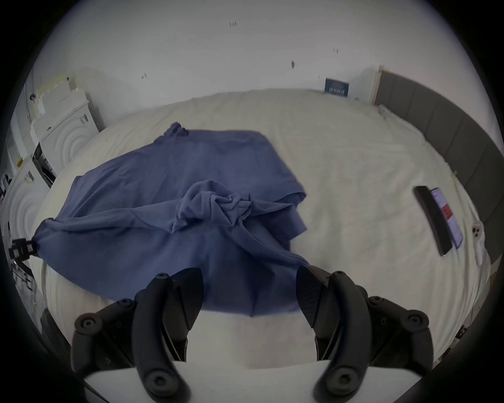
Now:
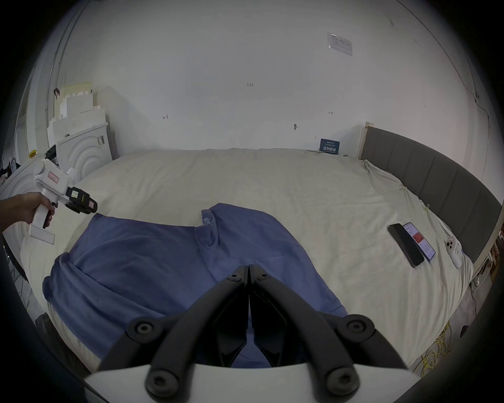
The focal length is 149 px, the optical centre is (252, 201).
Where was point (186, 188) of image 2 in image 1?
[148, 142]
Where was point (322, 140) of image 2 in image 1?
[327, 80]
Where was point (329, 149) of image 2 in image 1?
[336, 91]
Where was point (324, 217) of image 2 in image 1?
[321, 163]
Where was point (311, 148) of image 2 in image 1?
[314, 87]
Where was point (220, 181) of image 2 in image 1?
[187, 126]
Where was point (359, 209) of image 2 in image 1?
[374, 157]
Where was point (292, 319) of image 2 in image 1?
on the gripper
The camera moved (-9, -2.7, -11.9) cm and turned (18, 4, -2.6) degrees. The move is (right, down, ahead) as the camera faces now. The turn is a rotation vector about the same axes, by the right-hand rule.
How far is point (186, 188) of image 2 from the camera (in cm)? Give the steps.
Match in image 1: (148, 142)
Lens distortion: too large to triangulate
Depth by eye ≈ 46.5 cm
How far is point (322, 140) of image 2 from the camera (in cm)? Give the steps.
Match in image 1: (327, 80)
Lens distortion: too large to triangulate
Depth by eye ≈ 102.1 cm
